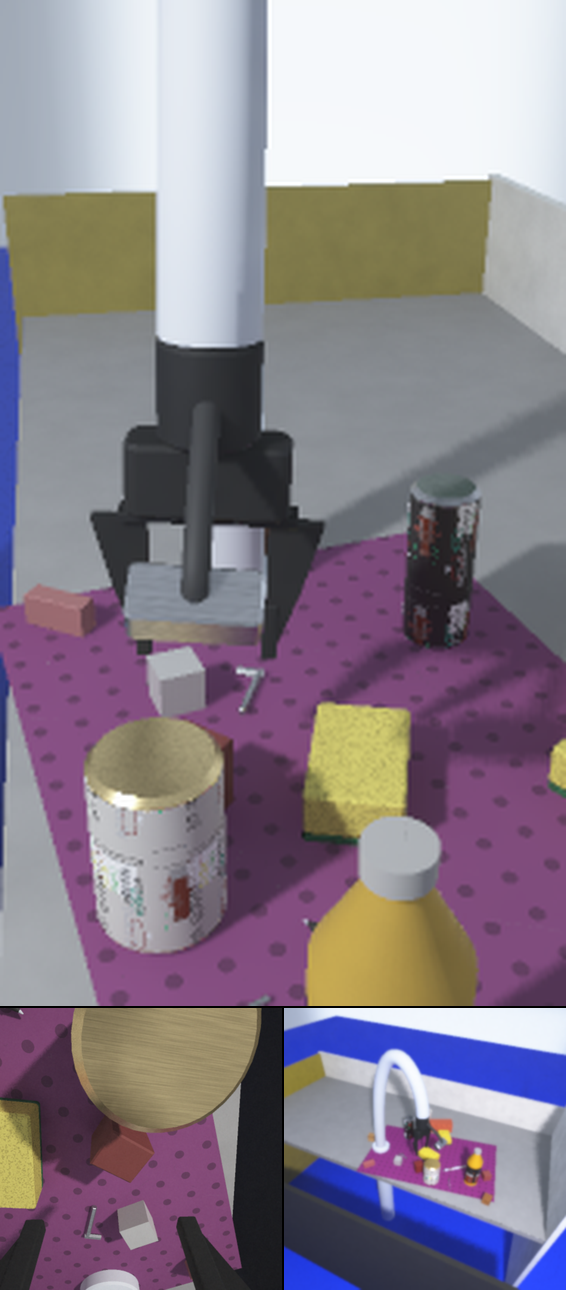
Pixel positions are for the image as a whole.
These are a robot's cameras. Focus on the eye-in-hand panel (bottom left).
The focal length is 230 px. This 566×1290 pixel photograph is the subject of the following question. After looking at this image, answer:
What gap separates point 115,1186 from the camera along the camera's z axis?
0.25m

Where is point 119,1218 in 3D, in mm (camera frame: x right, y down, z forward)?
(-26, 79, 259)

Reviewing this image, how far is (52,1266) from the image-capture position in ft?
1.00

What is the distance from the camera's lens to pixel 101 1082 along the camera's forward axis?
0.293ft

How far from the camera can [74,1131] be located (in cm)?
21.4

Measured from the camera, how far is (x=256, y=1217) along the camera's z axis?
860 mm

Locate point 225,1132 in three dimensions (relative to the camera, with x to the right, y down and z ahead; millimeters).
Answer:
(85, -17, 243)

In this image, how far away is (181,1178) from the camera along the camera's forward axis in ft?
0.86

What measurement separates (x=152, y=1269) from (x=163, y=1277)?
0.03 meters

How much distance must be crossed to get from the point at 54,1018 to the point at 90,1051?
115 mm

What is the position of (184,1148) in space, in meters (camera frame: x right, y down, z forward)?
(0.044, -0.001, 0.243)

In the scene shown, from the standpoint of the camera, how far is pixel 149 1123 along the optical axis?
10.1 cm

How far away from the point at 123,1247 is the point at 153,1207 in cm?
7.8

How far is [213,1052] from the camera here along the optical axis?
9.1 cm

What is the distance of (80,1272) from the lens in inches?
12.61
